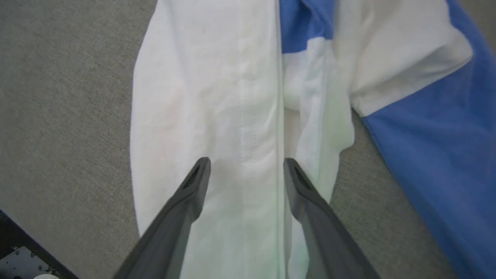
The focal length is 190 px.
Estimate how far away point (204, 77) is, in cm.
12.0
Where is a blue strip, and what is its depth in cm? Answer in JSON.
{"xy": [433, 130], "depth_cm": 12.1}
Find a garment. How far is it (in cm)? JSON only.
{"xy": [257, 69], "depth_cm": 11.3}
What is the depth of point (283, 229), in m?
0.114
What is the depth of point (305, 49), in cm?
11.3
